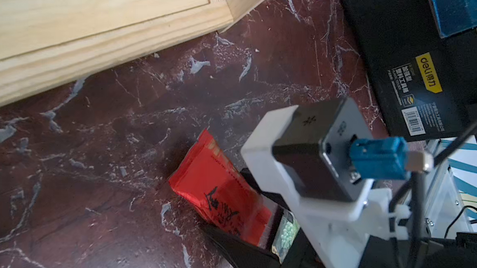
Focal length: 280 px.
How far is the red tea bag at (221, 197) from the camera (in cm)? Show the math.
Physical size ≈ 4.6 cm
Edges: (203, 218), (241, 176)
Size in pixels = √((241 - 203)² + (218 - 176)²) = 57 px
Distance from the camera = focal length × physical size / size in pixels = 280 × 4.6 / 57 = 22.6 cm
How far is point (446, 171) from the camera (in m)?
0.581
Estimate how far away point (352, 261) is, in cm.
15.3
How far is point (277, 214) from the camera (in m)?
0.284
